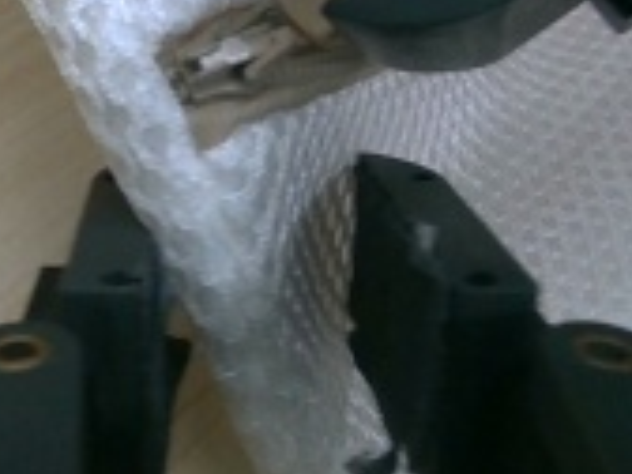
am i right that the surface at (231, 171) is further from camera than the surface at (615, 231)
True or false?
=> False
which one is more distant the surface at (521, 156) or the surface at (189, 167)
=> surface at (521, 156)
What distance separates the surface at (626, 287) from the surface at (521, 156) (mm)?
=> 25
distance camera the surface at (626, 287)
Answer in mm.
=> 129
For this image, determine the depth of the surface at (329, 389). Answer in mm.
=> 96
